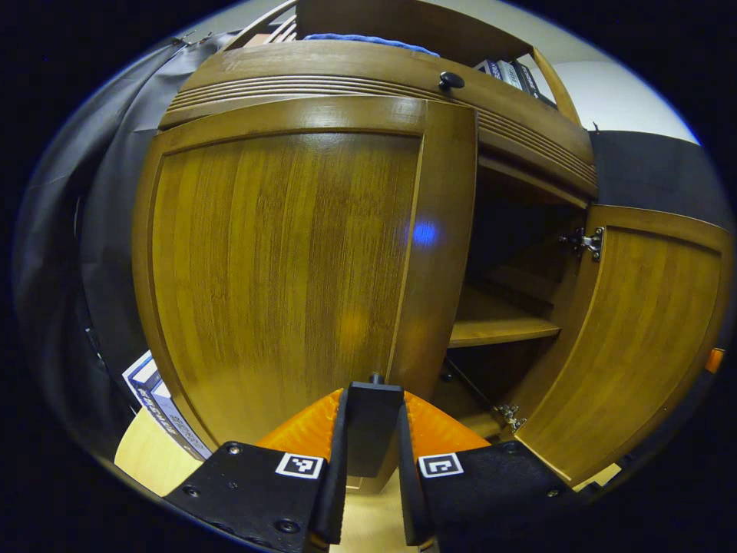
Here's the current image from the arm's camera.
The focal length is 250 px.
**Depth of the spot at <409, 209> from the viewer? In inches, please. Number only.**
5.0

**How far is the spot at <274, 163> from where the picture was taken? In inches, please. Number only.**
4.6

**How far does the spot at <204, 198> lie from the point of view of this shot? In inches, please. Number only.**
4.7

